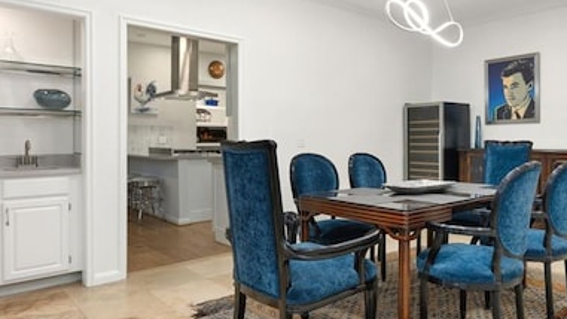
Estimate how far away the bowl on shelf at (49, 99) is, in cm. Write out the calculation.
Opposite edges: (33, 98), (71, 98)
Actual size: about 31.9 cm
Size in pixels = 71 - 33 = 38 px
Focal length: about 440 px
Distance = focal length * actual size / size in pixels = 440 * 31.9 / 38 = 369.4 cm
